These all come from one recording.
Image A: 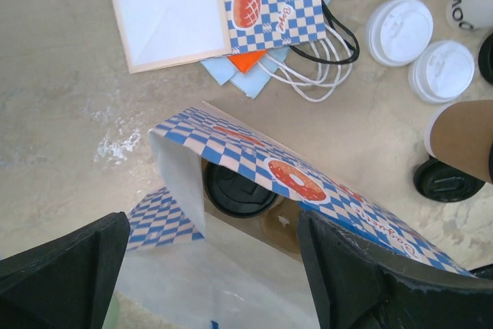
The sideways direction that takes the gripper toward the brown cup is right.
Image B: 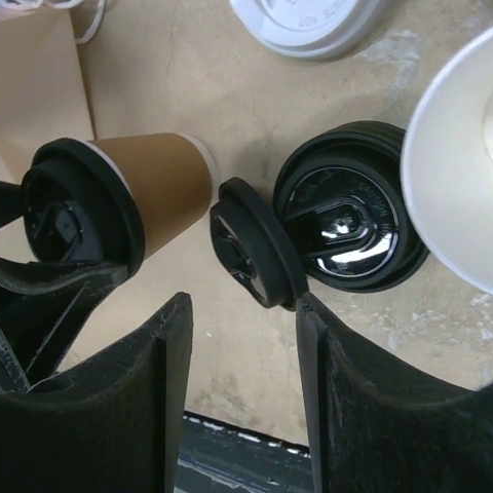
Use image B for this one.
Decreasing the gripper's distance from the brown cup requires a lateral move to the left.
